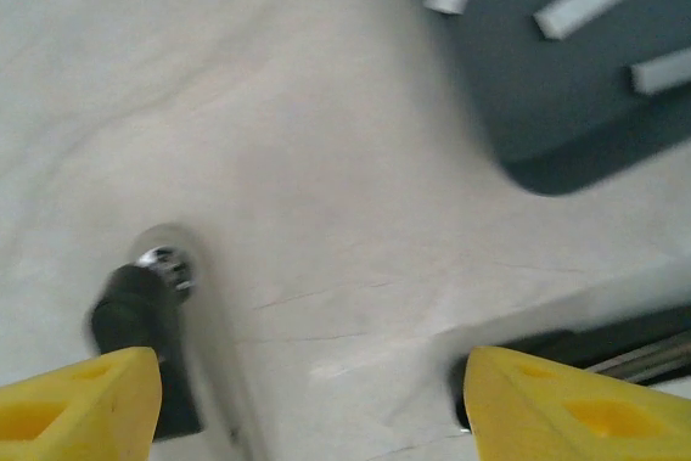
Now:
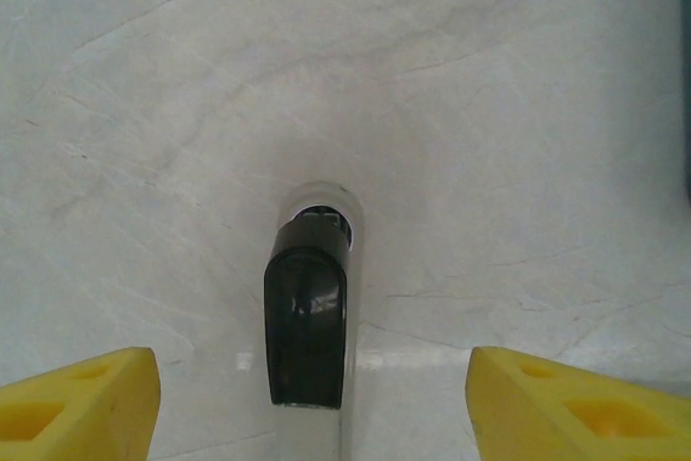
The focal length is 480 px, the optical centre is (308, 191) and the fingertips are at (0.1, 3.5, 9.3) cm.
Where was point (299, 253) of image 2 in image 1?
[113, 304]
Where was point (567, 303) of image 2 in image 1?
[410, 269]
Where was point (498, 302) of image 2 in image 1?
[348, 286]
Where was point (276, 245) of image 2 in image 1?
[98, 292]
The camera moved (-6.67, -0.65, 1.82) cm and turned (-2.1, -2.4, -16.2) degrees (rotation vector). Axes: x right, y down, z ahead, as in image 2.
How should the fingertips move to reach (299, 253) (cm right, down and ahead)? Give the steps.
Match in image 1: (113, 304)
Lens distortion: small
Corrected for the turn = (113, 304) rotated by (2.1, 2.4, 16.2) degrees = (116, 230)
Disparity in x = 116 - 299 = -183 px
Pixels from centre = 116 - 308 = -192 px
Depth = (focal length × move right - pixels from centre × move ahead) / disparity = (480 × (-6.67) - (-192) × 1.82) / (-183) = (-3201.6 - (-349.44)) / (-183) = -2852.16 / (-183) = 15.6 cm
Right of the camera = (x - centre x) × depth / focal length = (299 - 308) × 15.6 / 480 = -0.3 cm
Down from the camera = (y - centre y) × depth / focal length = (253 - 191) × 15.6 / 480 = 2.0 cm
Offset = (right, down, depth) - fingertips = (-0.3, 2.0, 15.6) - (0.1, 3.5, 9.3) = (-0.4, -1.5, 6.3) cm
Between the fingers? no
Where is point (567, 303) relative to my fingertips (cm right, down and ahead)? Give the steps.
Match in image 1: (410, 269)
Lens distortion: small
Corrected for the turn = (410, 269) rotated by (2.1, 2.4, 16.2) degrees = (407, 280)
Disparity in x = 407 - 567 = -160 px
Pixels from centre = 407 - 308 = 99 px
Depth = (focal length × move right - pixels from centre × move ahead) / disparity = (480 × (-6.67) - 99 × 1.82) / (-160) = (-3201.6 - 180.18) / (-160) = -3381.78 / (-160) = 21.1 cm
Right of the camera = (x - centre x) × depth / focal length = (567 - 308) × 21.1 / 480 = 11.4 cm
Down from the camera = (y - centre y) × depth / focal length = (303 - 191) × 21.1 / 480 = 4.9 cm
Offset = (right, down, depth) - fingertips = (11.4, 4.9, 21.1) - (0.1, 3.5, 9.3) = (11.3, 1.4, 11.8) cm
Between the fingers? no
